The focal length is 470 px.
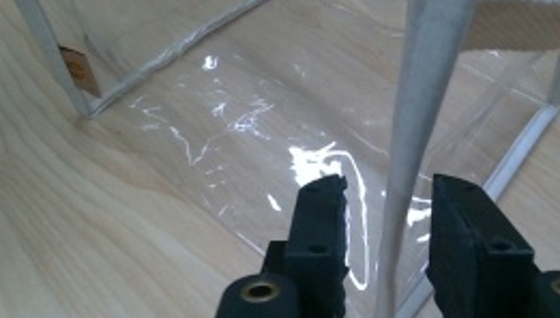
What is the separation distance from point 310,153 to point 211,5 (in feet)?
0.587

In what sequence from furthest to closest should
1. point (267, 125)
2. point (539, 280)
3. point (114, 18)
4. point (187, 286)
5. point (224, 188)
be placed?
point (114, 18) > point (267, 125) > point (224, 188) > point (187, 286) > point (539, 280)

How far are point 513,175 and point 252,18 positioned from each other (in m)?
0.232

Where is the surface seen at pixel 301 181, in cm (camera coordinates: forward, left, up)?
(27.3, -1.3, -1.3)

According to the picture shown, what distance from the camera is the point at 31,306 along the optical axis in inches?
9.71

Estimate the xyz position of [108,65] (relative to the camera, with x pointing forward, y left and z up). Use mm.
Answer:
(361, 122, 67)

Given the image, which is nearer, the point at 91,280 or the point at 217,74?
the point at 91,280

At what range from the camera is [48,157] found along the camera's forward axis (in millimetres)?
311

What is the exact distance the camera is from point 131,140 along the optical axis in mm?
311

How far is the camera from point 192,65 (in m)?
0.350

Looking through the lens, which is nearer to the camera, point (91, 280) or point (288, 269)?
point (288, 269)

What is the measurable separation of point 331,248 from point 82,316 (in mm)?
201

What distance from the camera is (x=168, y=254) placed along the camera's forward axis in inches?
10.01

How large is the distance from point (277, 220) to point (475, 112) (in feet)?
0.478

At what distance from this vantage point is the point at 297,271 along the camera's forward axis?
0.250 feet

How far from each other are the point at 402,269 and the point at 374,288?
18mm

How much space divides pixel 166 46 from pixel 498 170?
0.834ft

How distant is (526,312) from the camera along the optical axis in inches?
2.69

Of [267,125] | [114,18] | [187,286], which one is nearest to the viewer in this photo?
[187,286]

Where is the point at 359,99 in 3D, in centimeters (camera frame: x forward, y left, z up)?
(30.9, -5.3, 3.9)

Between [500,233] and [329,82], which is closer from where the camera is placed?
[500,233]

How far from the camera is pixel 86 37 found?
385mm

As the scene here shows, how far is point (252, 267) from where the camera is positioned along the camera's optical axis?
0.243 m
